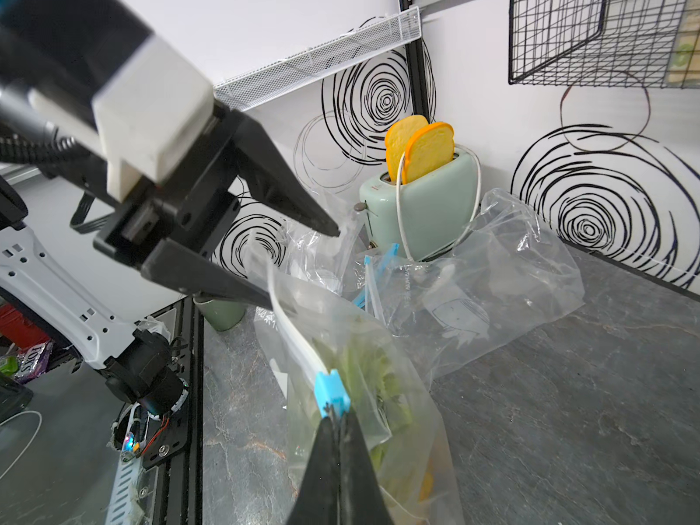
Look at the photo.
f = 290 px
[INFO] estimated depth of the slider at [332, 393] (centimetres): 9.5
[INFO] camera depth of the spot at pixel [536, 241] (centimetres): 44.4
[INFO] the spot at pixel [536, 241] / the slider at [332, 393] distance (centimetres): 45.2
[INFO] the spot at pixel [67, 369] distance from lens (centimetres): 66.1
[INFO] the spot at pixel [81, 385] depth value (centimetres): 60.7
